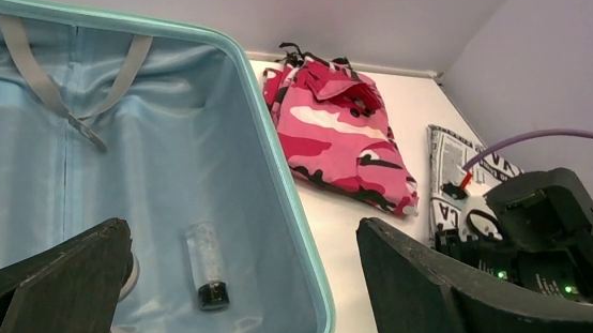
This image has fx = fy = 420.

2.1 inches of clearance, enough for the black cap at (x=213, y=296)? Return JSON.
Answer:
{"value": true}
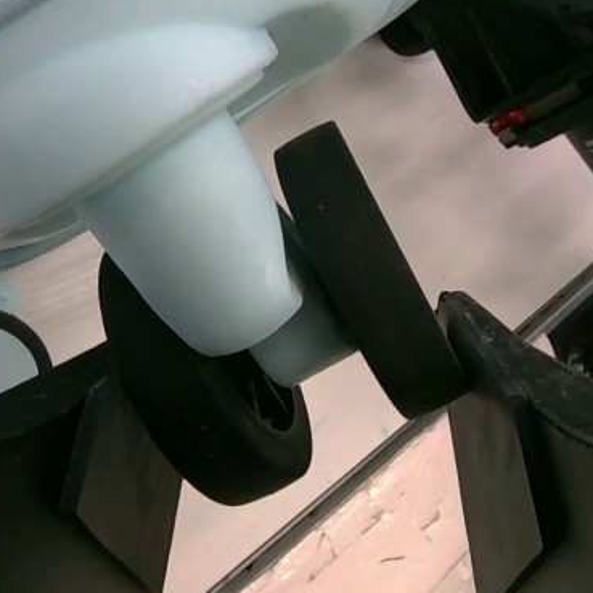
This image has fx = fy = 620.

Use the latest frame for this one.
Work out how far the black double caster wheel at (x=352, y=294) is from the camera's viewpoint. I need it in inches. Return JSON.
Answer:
{"value_in": 3.8}
